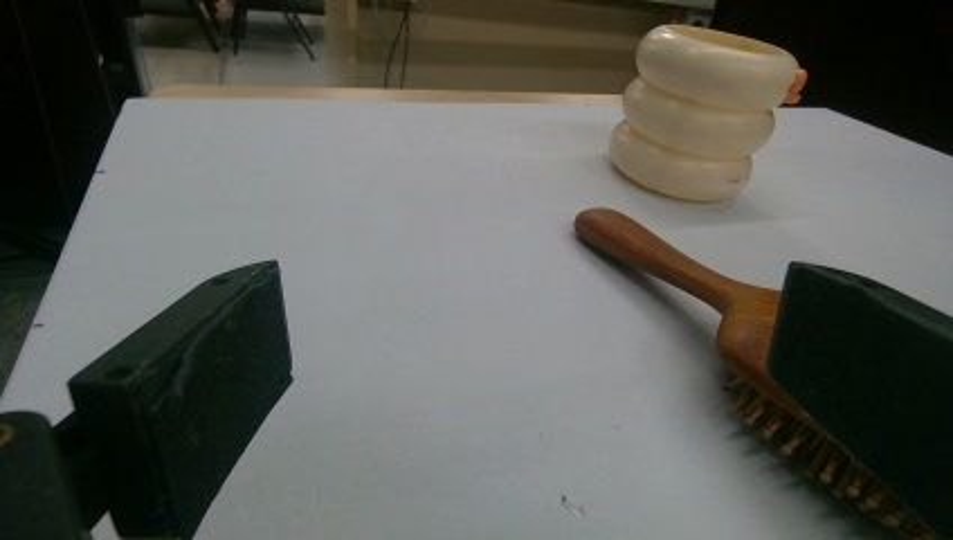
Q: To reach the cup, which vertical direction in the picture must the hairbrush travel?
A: Up
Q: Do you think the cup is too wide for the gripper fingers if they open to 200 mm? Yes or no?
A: No
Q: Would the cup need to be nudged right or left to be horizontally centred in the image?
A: Left
